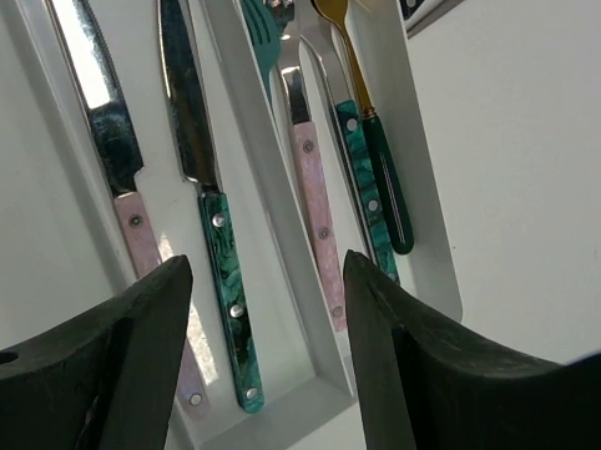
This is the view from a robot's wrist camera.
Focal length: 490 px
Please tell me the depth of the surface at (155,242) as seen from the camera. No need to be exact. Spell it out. twenty-two centimetres
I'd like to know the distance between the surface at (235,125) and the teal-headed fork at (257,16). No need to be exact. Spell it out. five centimetres
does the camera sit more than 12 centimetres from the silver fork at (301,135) yes
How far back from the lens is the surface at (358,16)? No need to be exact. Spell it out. twenty-six centimetres
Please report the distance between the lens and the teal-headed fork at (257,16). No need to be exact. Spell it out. twenty-two centimetres
